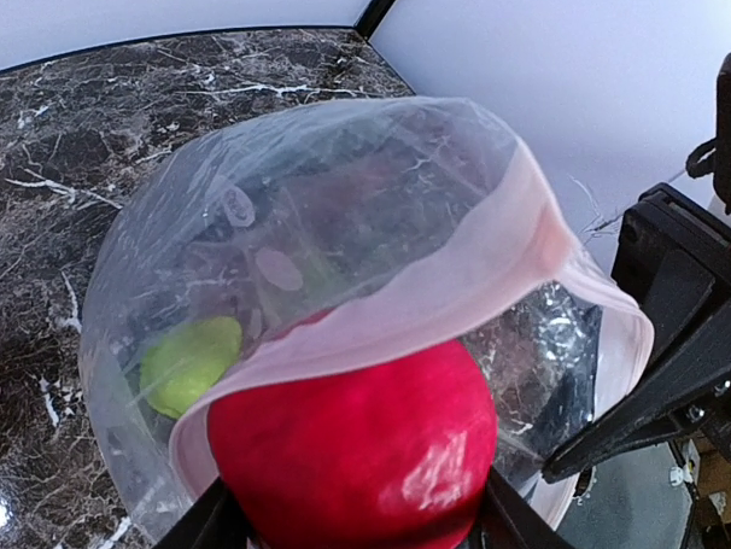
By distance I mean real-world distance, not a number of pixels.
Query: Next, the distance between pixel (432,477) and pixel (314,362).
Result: 32 mm
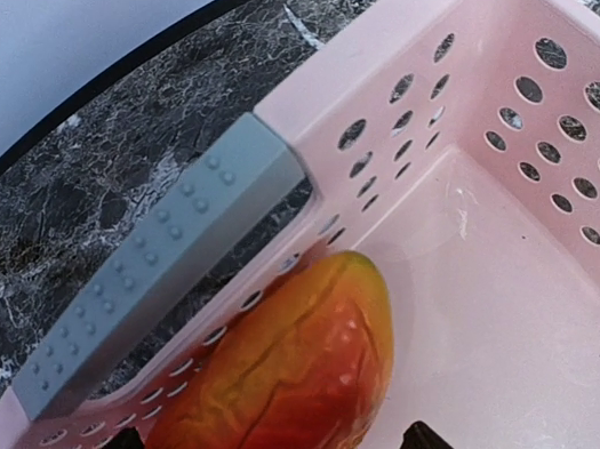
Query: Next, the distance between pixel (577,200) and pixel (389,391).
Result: 87 mm
